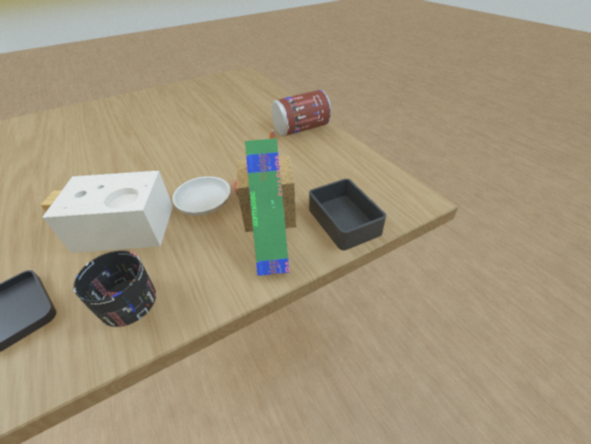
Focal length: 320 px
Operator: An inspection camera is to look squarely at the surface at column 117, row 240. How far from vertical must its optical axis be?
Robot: Approximately 90 deg.
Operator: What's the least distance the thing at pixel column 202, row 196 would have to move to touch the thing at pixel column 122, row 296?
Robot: Approximately 5 in.
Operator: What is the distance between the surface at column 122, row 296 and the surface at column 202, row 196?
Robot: Approximately 9 in.
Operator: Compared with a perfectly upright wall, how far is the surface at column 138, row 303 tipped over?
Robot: Approximately 2 deg.
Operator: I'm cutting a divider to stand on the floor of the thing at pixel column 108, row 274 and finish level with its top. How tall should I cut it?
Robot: Approximately 2 in.
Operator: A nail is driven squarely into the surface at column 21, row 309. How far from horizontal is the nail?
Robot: Approximately 90 deg.
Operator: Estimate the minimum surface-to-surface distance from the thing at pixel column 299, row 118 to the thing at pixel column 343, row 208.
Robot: Approximately 8 in.
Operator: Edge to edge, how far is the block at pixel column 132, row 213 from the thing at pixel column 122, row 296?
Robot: Approximately 2 in.
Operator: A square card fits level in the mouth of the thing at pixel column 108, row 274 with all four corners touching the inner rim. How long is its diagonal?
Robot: Approximately 3 in.
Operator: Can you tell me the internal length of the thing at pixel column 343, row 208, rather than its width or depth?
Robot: Approximately 4 in.
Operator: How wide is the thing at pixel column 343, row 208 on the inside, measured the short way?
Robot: Approximately 3 in.
